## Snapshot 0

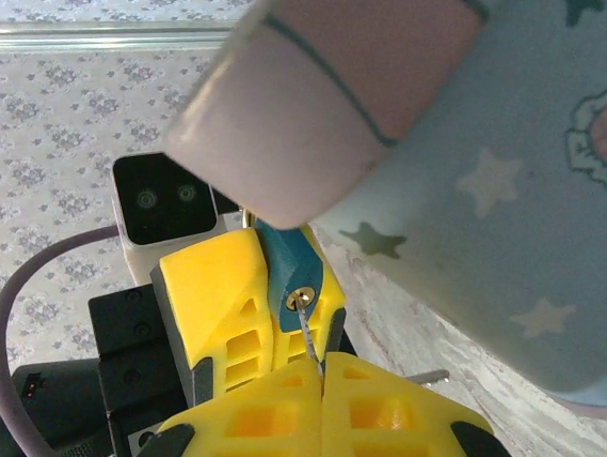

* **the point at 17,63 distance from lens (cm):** 71.8
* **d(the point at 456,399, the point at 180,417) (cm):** 23.6
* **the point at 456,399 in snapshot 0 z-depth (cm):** 25.9
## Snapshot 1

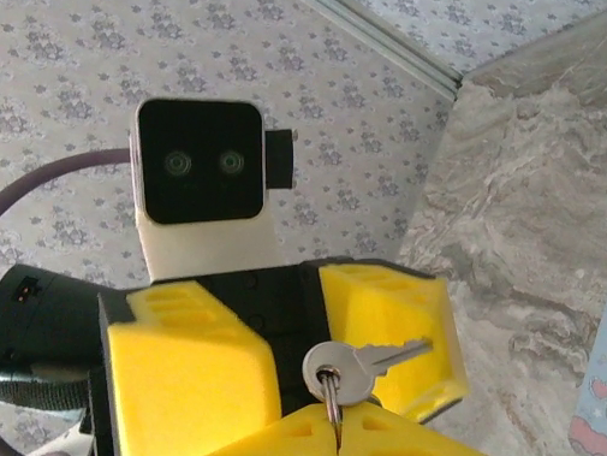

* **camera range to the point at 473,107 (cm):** 77.8
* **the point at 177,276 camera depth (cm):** 14.1
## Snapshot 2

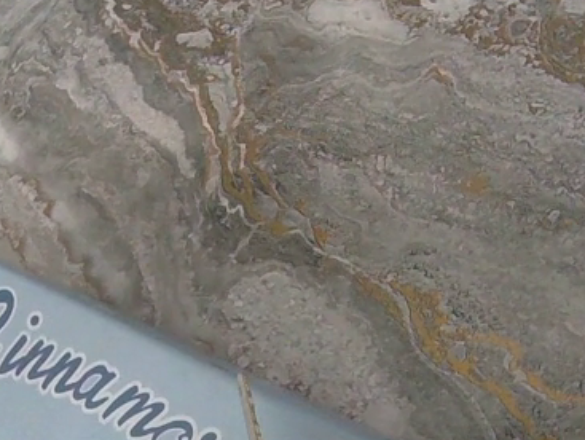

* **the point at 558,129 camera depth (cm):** 18.2
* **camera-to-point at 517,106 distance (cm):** 18.9
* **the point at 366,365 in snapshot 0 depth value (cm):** 8.4
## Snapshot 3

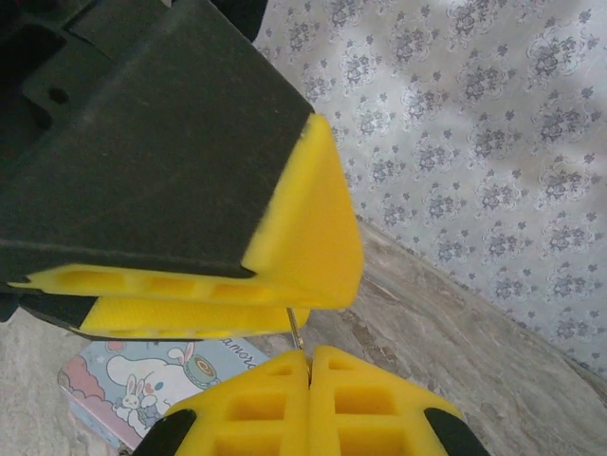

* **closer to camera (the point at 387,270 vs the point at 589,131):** point at 589,131
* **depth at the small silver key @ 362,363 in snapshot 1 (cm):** 9.2
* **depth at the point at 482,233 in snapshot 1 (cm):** 62.6
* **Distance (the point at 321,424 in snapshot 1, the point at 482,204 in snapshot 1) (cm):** 62.6
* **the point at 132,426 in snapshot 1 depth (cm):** 9.3
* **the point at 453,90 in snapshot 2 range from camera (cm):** 19.9
